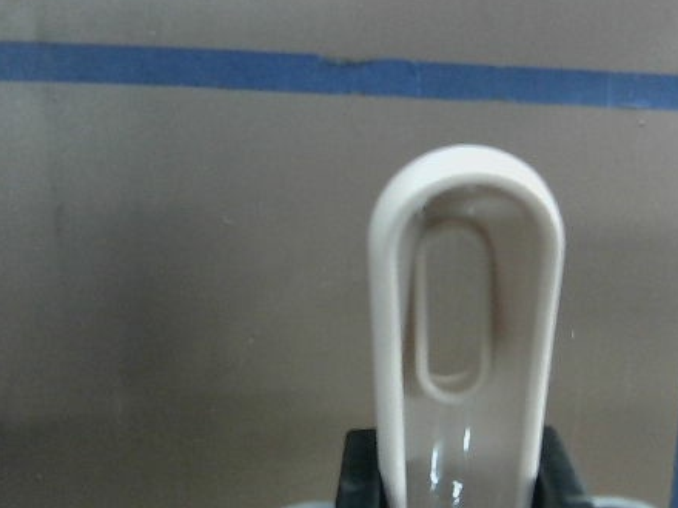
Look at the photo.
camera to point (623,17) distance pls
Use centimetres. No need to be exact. 20
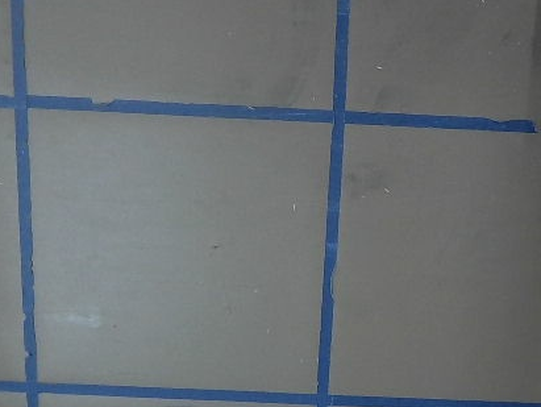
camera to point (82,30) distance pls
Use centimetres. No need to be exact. 47
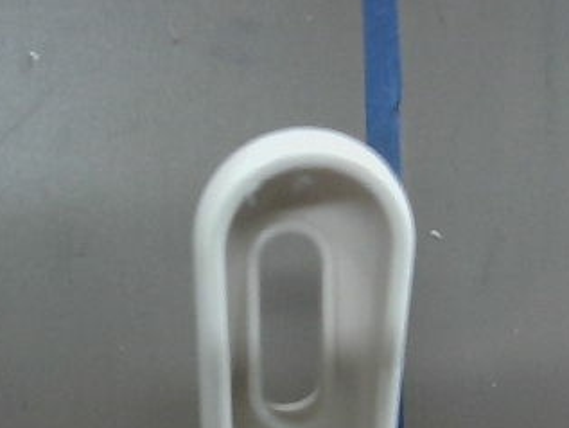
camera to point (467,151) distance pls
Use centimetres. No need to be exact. 25
